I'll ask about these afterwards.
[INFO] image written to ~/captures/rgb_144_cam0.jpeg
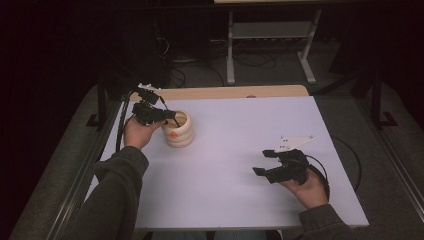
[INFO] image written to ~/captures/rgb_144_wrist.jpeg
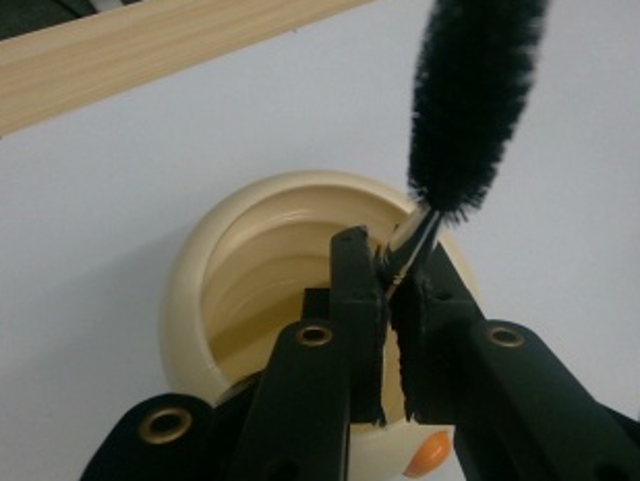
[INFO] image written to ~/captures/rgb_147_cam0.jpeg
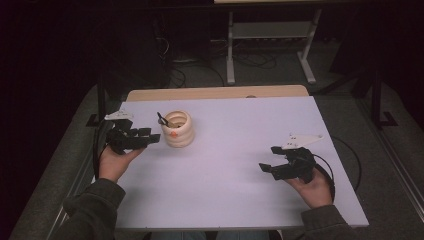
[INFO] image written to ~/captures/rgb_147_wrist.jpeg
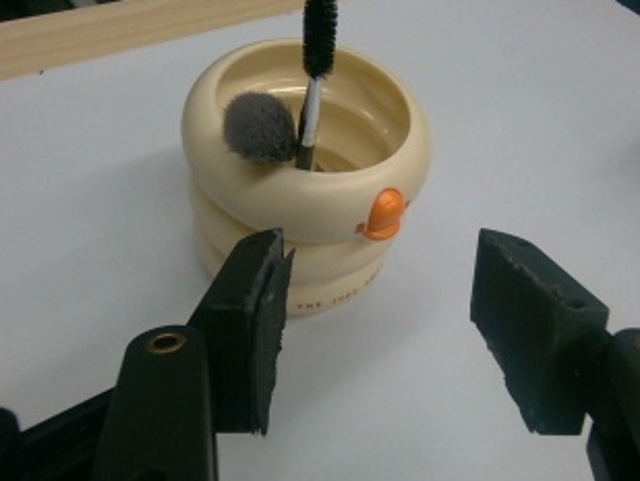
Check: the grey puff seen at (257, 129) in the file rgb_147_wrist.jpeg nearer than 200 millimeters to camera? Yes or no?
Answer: Yes.
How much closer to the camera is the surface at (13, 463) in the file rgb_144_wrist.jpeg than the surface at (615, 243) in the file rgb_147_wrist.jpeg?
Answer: 110 millimeters.
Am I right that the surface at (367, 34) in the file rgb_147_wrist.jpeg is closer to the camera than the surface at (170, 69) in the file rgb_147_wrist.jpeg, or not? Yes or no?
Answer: No.
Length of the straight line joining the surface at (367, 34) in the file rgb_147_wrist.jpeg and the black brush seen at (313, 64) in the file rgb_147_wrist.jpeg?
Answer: About 316 millimeters.
